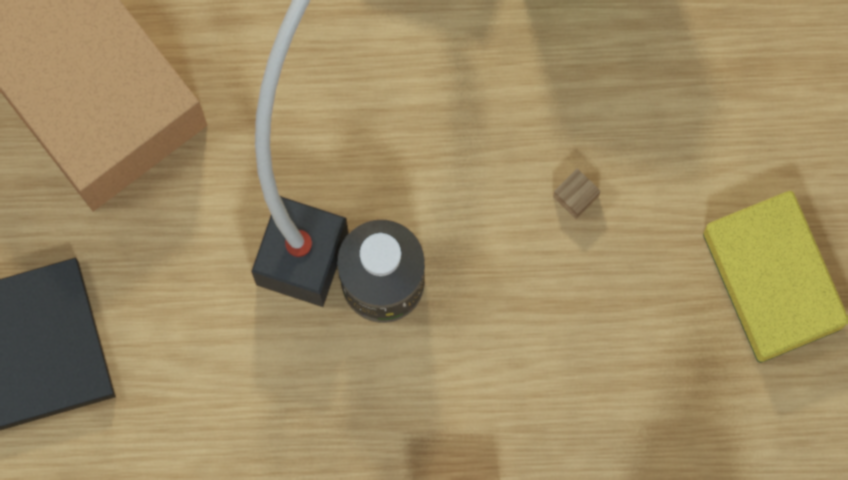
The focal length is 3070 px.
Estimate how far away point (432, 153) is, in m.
2.450
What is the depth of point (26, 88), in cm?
236.6
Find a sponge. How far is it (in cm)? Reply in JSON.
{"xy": [775, 276], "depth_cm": 239.3}
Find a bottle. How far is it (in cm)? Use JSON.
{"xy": [382, 270], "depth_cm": 229.5}
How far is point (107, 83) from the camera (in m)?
2.366
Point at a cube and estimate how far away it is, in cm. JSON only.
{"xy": [576, 193], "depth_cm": 241.7}
